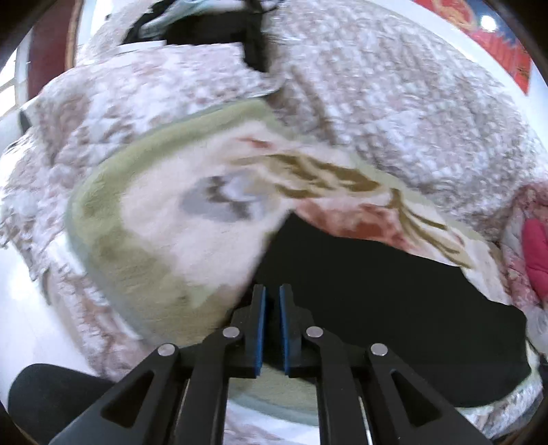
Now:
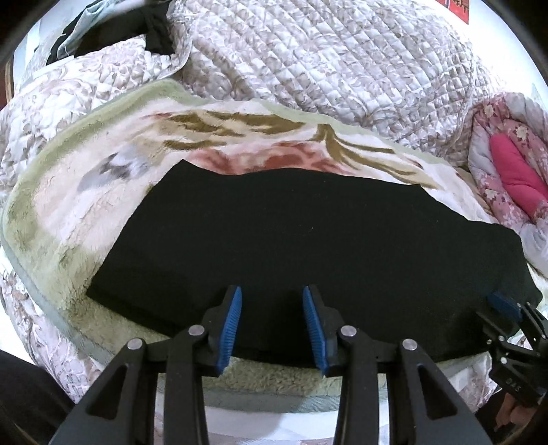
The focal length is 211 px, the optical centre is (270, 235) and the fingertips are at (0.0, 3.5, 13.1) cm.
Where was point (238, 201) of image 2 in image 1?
[344, 267]
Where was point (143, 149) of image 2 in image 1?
[257, 187]
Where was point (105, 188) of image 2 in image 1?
[228, 226]
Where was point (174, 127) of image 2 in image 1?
[280, 168]
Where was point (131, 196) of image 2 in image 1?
[253, 241]
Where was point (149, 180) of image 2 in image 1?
[266, 226]
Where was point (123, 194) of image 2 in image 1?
[247, 238]
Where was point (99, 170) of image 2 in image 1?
[206, 195]
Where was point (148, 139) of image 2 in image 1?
[260, 176]
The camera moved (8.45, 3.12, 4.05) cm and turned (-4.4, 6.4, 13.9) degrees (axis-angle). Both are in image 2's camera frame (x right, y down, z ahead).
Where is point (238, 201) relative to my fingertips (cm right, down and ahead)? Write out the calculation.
Match in image 1: (344, 267)
Lens distortion: small
Corrected for the turn = (344, 267) rotated by (4.4, -6.4, -13.9) degrees = (322, 235)
Parallax in x = 322 - 238 = 84 px
Pixels from centre = 322 - 270 = 52 px
Depth = (focal length * move right - pixels from centre * move ahead) / parallax = (211 * 8.45 - 52 * 4.05) / 84 = (1782.95 - 210.6) / 84 = 1572.35 / 84 = 18.7 cm
Right of the camera = (x - centre x) * depth / focal length = (238 - 270) * 18.7 / 211 = -2.8 cm
Down from the camera = (y - centre y) * depth / focal length = (201 - 235) * 18.7 / 211 = -3.0 cm
Offset = (right, down, depth) - fingertips = (-2.8, -3.0, 18.7) - (0.0, 3.5, 13.1) = (-2.8, -6.5, 5.6) cm
Between the fingers? no
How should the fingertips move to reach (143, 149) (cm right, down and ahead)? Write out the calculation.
Match in image 1: (257, 187)
Lens distortion: too large to triangulate
Depth by eye ≈ 18.6 cm
Right of the camera ≈ -13.9 cm
Down from the camera ≈ -9.4 cm
Offset = (right, down, depth) - fingertips = (-13.9, -9.4, 18.6) - (0.0, 3.5, 13.1) = (-13.9, -12.9, 5.5) cm
Between the fingers? no
